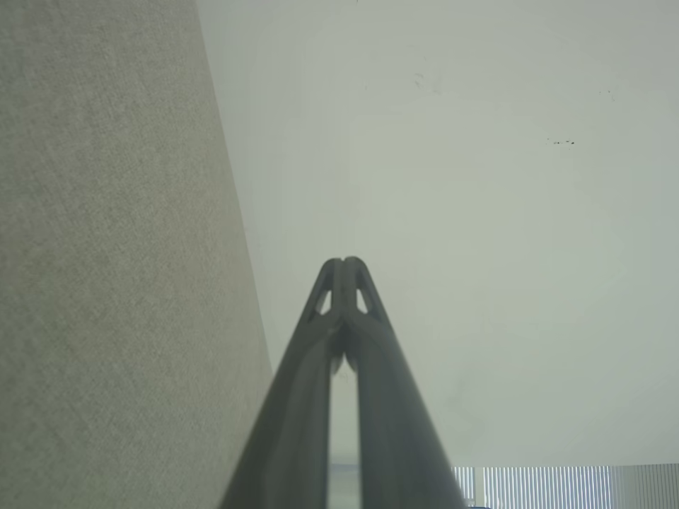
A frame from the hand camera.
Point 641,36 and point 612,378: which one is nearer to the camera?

point 641,36

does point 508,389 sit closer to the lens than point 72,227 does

no

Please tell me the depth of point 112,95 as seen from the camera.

approx. 201 millimeters

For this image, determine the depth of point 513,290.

approx. 739 millimeters

